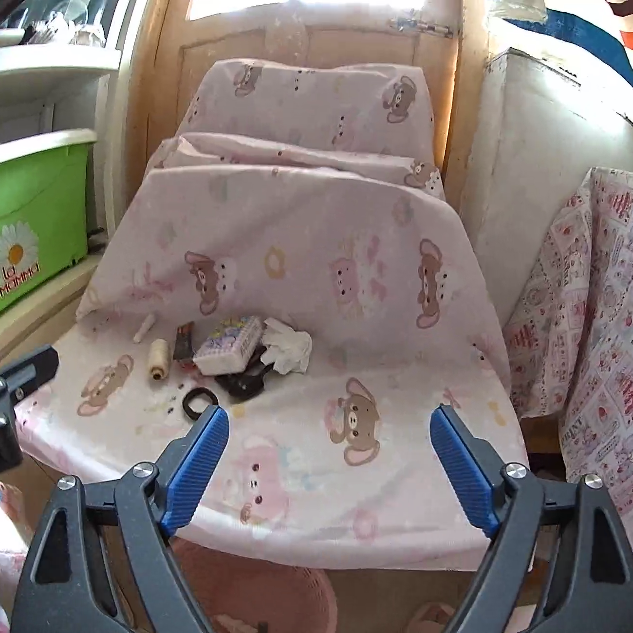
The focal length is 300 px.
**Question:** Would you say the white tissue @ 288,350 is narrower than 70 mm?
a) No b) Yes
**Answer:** b

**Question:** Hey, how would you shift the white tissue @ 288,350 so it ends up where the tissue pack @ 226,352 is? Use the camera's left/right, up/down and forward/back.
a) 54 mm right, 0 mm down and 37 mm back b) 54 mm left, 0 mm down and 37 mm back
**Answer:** b

